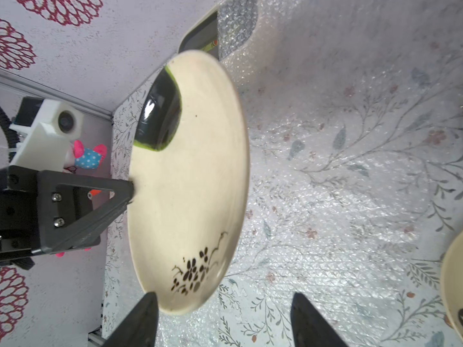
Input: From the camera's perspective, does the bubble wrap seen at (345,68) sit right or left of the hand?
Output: right
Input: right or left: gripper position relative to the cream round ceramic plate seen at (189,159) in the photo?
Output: right
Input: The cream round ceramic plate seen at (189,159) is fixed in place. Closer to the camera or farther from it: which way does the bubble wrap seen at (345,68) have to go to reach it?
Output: closer
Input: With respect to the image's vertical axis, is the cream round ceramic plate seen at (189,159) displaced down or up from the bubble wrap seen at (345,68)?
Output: down
